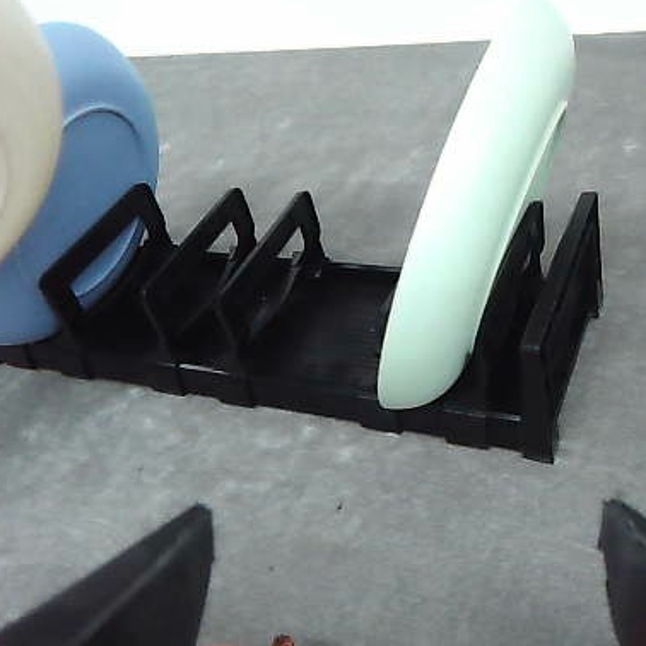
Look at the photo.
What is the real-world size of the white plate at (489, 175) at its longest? 17.3cm
